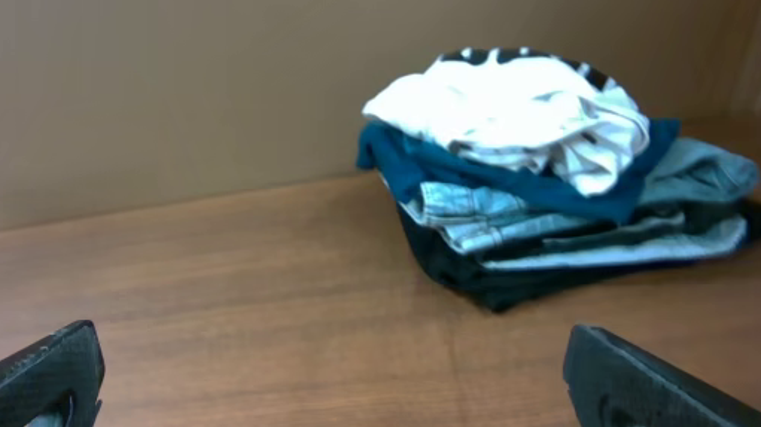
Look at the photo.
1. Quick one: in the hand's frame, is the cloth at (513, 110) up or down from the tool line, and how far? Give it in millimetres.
50 mm down.
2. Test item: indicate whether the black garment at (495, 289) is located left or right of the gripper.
Right.
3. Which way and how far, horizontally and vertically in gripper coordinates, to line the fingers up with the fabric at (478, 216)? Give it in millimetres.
111 mm to the right; 133 mm down.
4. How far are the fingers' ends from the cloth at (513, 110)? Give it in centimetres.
34.4 cm.
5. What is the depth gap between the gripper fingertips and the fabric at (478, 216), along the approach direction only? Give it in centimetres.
28.2 cm.
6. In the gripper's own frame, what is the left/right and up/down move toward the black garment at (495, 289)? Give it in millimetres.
119 mm to the right; 176 mm down.
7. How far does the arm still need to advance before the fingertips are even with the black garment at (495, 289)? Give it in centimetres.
24.0 cm.
